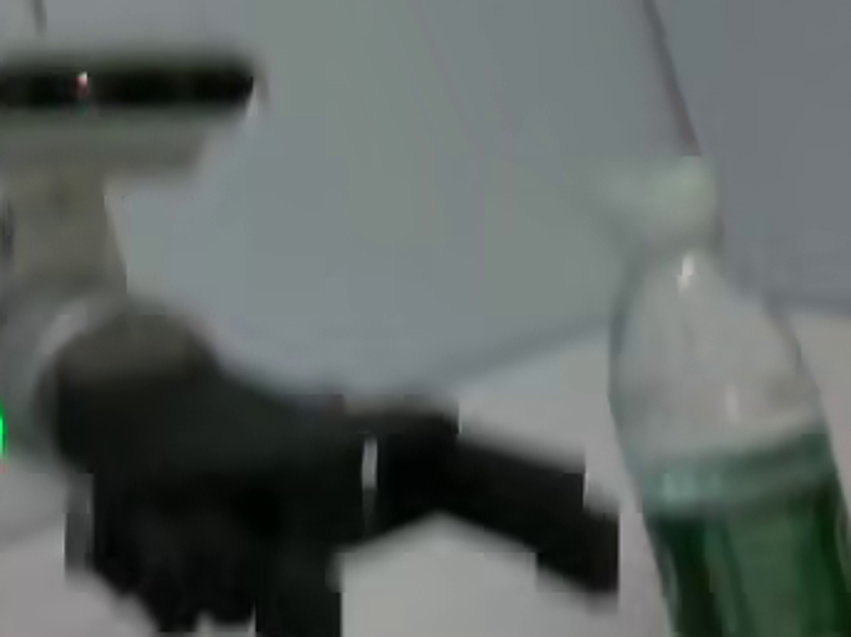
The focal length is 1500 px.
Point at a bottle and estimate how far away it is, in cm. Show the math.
Location: (718, 415)
Opposite edges: (624, 448), (818, 394)
Span in the image = √((818 - 624)² + (448 - 394)²) = 201 px
True span ≈ 5.7 cm
Depth = focal length · true span / span in the image = 1500 · 5.7 / 201 = 42.5 cm
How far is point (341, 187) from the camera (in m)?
0.87
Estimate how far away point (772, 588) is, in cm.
42.2
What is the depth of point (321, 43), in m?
0.86
